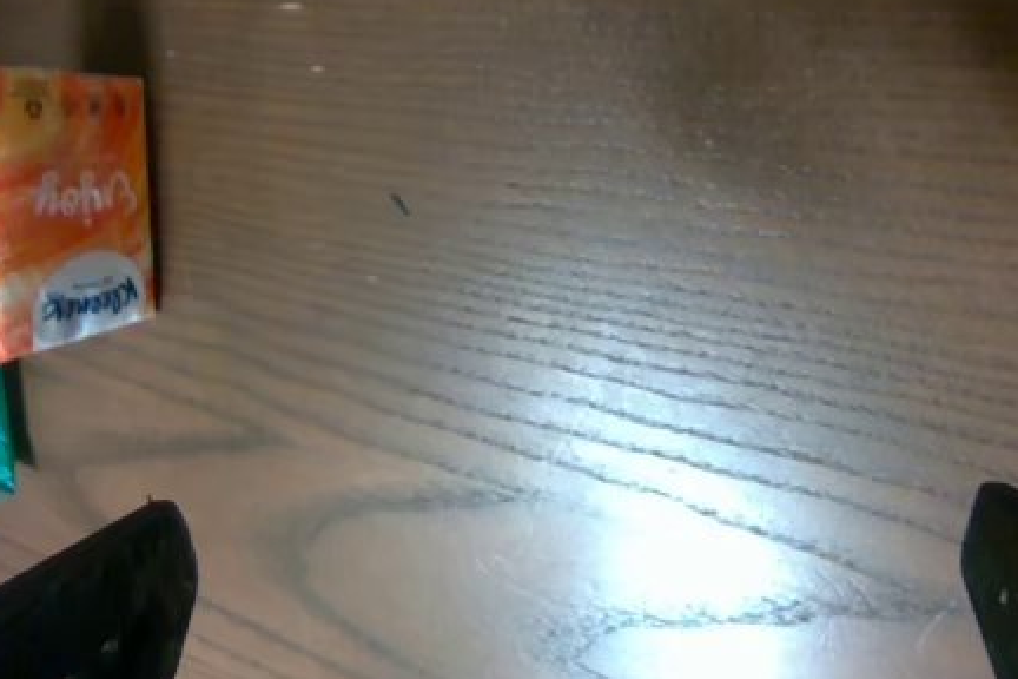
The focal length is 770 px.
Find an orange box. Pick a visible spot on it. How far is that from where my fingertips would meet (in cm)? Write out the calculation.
Where the fingertips would meet: at (561, 562), depth ≈ 9.5 cm
Orange box: at (29, 135), depth ≈ 19.4 cm
Ahead = object depth − fingertip depth = 19.4 − 9.5 = 9.9 cm
Right of the fingertips ≈ -13.6 cm
Down from the fingertips ≈ -7.2 cm
Total distance = √(ahead² + right² + down²) = √(9.9² + (-13.6)² + (-7.2)²) = 18.3 cm
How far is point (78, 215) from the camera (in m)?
0.209
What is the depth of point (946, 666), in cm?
18.4
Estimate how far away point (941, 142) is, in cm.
16.1
